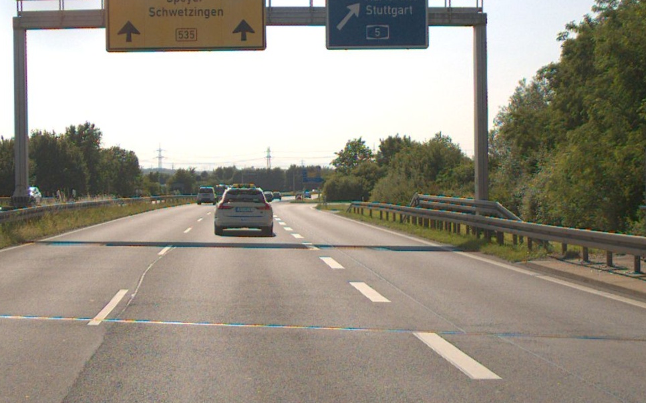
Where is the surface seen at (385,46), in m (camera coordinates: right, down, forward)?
(2.06, -4.87, 35.62)

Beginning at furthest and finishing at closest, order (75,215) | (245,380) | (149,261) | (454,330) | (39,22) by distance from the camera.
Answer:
(75,215)
(39,22)
(149,261)
(454,330)
(245,380)

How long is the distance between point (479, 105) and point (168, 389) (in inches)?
1147

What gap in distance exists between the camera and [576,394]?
8092mm

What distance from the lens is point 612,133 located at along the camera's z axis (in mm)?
36865

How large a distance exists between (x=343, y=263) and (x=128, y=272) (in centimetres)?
471

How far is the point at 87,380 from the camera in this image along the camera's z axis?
8345mm

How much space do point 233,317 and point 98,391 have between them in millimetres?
4880

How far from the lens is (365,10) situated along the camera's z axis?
117 ft

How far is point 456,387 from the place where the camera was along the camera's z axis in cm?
842

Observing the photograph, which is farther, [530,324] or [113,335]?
[530,324]

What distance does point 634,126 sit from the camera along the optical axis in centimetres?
3774

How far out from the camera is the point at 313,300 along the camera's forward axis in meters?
14.7

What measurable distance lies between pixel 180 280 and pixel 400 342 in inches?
286

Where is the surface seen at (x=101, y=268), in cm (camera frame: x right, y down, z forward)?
(-404, 117, 1946)

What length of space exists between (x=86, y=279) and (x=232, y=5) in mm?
19379

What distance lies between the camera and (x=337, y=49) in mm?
35225

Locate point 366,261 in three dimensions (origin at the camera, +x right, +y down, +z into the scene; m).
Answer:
(0.90, 1.18, 22.64)

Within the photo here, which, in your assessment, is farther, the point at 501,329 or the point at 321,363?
the point at 501,329

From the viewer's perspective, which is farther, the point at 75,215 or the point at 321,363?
the point at 75,215

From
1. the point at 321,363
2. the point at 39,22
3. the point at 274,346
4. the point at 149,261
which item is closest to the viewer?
the point at 321,363

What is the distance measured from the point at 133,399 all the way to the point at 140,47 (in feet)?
92.9

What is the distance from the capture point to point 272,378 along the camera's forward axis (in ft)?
28.3
